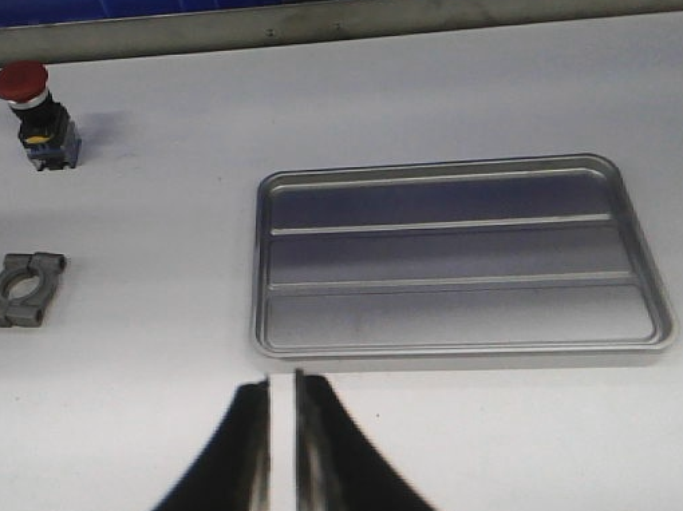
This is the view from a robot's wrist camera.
Are the gripper fingertips closer than 70 cm to the tray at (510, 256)? -> yes
